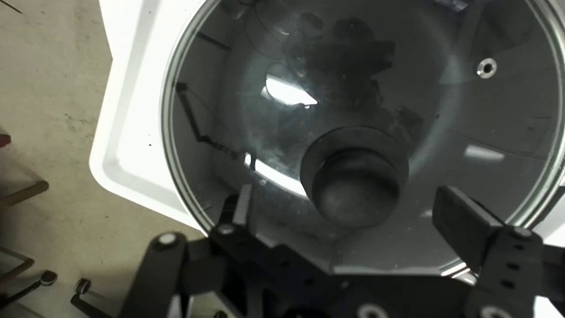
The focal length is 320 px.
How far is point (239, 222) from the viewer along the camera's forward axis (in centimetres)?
12.3

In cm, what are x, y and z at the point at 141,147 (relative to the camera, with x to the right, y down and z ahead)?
(-16.1, -1.5, 36.7)

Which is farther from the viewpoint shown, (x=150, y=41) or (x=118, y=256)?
(x=118, y=256)

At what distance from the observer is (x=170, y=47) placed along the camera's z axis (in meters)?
0.31

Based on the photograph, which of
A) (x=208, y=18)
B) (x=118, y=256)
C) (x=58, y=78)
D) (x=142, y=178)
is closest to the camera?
(x=208, y=18)

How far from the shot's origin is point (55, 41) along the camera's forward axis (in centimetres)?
107.4

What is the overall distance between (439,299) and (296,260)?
0.131 feet

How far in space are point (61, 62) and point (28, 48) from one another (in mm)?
115

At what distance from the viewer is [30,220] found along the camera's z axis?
1.42m

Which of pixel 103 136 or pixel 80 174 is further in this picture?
pixel 80 174

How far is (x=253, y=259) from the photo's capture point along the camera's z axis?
9.5 centimetres

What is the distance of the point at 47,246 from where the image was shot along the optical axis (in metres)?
1.47

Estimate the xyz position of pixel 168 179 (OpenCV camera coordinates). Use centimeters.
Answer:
(-13.7, 2.2, 38.6)

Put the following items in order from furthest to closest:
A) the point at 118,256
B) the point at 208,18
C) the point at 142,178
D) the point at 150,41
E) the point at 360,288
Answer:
the point at 118,256
the point at 142,178
the point at 150,41
the point at 208,18
the point at 360,288

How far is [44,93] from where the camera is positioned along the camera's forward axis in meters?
1.16

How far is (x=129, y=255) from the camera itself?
144.4 cm

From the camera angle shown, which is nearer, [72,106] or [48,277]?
[72,106]

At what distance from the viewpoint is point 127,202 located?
4.370 ft

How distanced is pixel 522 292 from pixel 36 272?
6.518ft

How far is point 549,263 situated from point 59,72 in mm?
1375

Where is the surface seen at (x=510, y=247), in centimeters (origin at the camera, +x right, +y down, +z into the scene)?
(7.2, 2.8, 10.3)

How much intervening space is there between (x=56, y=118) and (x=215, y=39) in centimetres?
127.8

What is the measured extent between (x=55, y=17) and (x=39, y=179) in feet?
2.19
